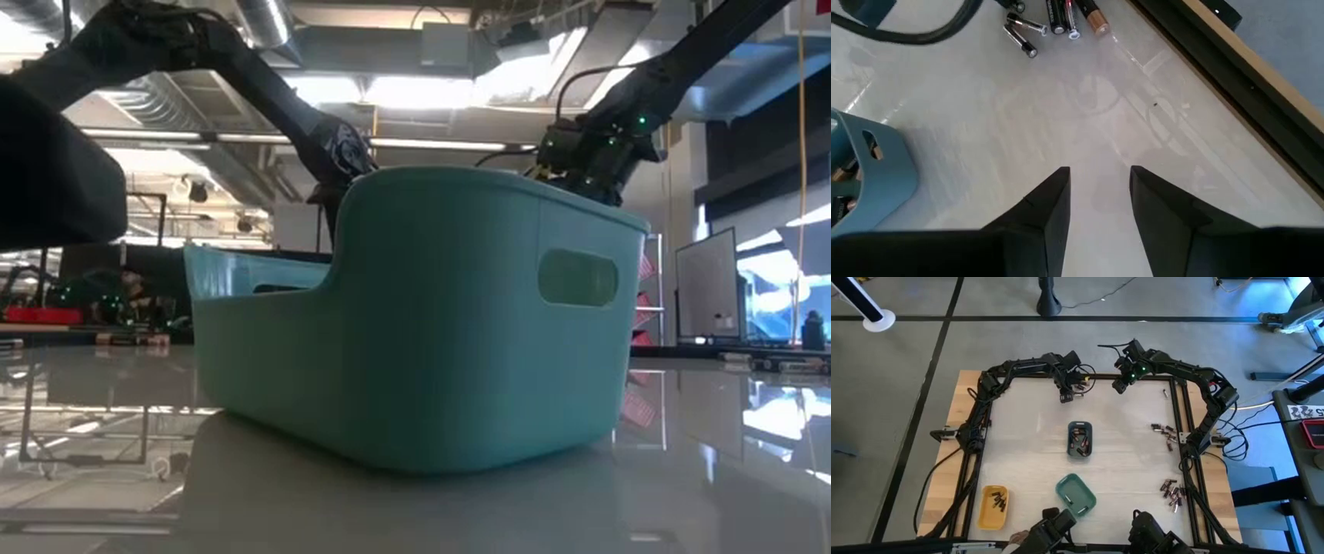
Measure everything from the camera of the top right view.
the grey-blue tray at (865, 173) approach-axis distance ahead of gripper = 8.1 centimeters.
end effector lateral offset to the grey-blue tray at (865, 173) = Left by 18.1 centimeters.
